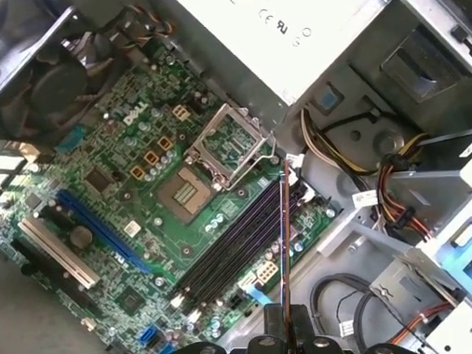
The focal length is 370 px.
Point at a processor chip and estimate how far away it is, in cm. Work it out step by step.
Pixel: (183, 193)
Edge pixels: (169, 180), (201, 209)
Size in pixels = √((201 − 169)² + (209 − 180)²) = 43 px
Actual size ≈ 4.0 cm
Distance = focal length × actual size / size in pixels = 370 × 4.0 / 43 = 34.4 cm
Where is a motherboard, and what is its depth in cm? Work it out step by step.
Pixel: (146, 221)
Edge pixels: (70, 310), (256, 125)
Size in pixels = √((256 − 70)² + (310 − 125)²) = 262 px
Actual size ≈ 24.6 cm
Distance = focal length × actual size / size in pixels = 370 × 24.6 / 262 = 34.7 cm
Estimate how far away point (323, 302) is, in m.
0.364
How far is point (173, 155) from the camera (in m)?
0.338
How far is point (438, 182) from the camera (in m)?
0.231
